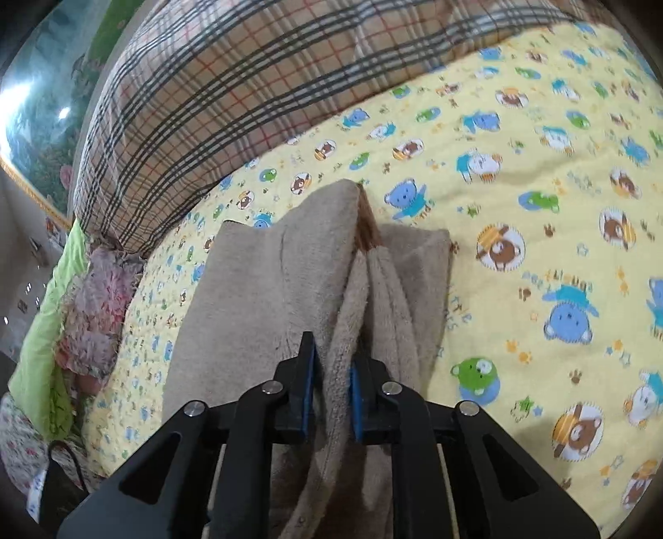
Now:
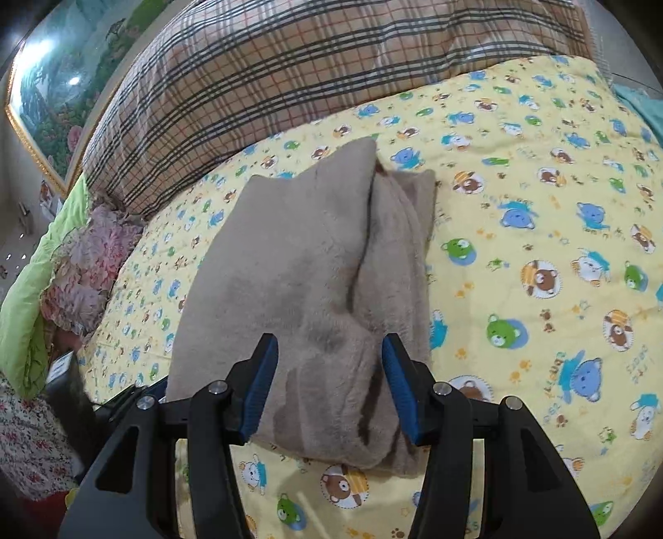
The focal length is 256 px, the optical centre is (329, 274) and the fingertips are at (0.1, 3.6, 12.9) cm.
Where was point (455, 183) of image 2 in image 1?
[480, 248]
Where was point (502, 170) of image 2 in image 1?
[550, 220]
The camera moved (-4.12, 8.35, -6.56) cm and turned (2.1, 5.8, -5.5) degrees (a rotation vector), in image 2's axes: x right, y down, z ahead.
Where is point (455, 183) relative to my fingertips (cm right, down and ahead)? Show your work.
Match in image 1: (480, 248)
Lens distortion: too large to triangulate
Depth by eye ≈ 21.0 cm
Right of the camera ≈ 12.0 cm
Down from the camera ≈ -8.5 cm
From the fingertips = (right, down, depth) - fingertips = (12.0, -8.5, 21.0) - (0.1, 3.6, 12.9) = (11.9, -12.1, 8.1) cm
Between the fingers? no
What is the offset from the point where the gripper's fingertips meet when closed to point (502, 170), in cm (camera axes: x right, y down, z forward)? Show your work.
Match in image 1: (550, 220)
Lens distortion: too large to triangulate
Depth by eye ≈ 18.9 cm
Right of the camera ≈ 16.6 cm
Down from the camera ≈ -9.9 cm
From the fingertips = (right, down, depth) - fingertips = (16.6, -9.9, 18.9) - (0.1, 3.6, 12.9) = (16.5, -13.5, 6.0) cm
Between the fingers? no
